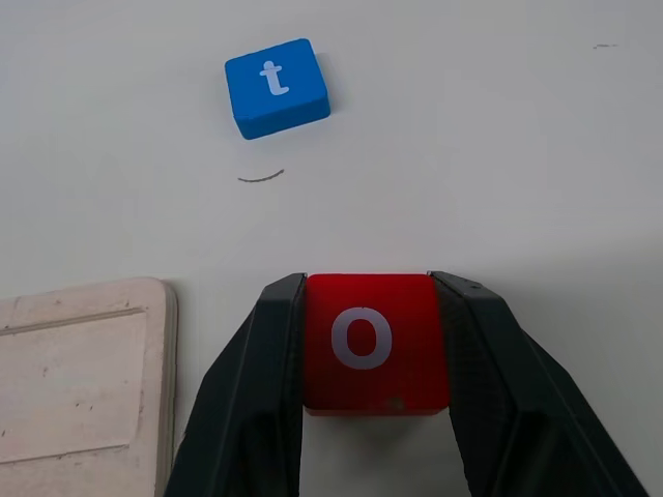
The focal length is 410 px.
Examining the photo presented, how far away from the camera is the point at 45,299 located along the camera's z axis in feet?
0.390

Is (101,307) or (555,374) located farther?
(101,307)

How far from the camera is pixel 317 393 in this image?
8.7 centimetres

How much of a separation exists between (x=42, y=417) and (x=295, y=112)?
0.119 m

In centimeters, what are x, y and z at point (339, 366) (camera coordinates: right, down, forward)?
(0.3, 2.6, 8.9)

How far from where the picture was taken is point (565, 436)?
58 millimetres

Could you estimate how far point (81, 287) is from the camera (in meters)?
0.119

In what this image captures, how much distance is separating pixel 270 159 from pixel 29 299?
0.086 meters

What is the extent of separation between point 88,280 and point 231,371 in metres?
0.082

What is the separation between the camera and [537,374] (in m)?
0.063

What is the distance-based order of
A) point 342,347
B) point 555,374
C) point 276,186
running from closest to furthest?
point 555,374
point 342,347
point 276,186

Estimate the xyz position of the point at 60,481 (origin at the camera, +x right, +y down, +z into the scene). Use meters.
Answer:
(-0.065, 0.057, 0.098)

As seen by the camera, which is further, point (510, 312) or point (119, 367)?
point (119, 367)

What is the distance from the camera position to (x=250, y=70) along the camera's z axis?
148 millimetres

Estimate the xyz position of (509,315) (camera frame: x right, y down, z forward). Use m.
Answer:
(0.033, 0.012, 0.073)

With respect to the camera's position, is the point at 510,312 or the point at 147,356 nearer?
the point at 510,312

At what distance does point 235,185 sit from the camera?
0.140m

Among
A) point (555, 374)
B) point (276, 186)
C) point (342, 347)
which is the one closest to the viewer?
point (555, 374)

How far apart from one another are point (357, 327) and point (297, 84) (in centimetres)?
9.3

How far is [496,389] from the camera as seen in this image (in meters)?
0.063

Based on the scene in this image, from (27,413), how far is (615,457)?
13.2 centimetres

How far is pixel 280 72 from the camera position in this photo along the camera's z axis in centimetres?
14.6

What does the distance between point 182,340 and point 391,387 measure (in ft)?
0.196
